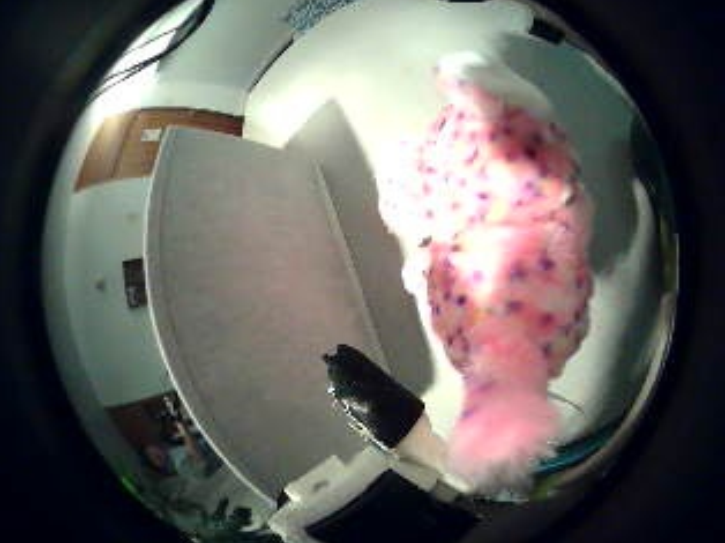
[request] Tell me the distance from the viewpoint to the spot at (x=308, y=234). Report lengths in millimeters.
[reply] Approximately 140 millimeters.
[request] How far is the spot at (x=236, y=387) from where the picture was taken? Report lengths in millimeters.
[reply] Depth: 67 millimeters.
[request] The spot at (x=349, y=262) and the spot at (x=331, y=350): which one is nearer to the camera?
[reply] That would be the spot at (x=331, y=350).
[request] Less than 200 millimeters between the lens and the spot at (x=299, y=317)? Answer yes or no.
[reply] yes
[request] In three-dimensional space, how far apart are the spot at (x=331, y=350) and the spot at (x=308, y=234)? Report lengths in millimeters.
[reply] approx 95 millimeters
[request] whats closer to the camera the spot at (x=347, y=239) or the spot at (x=299, y=195)
[reply] the spot at (x=299, y=195)
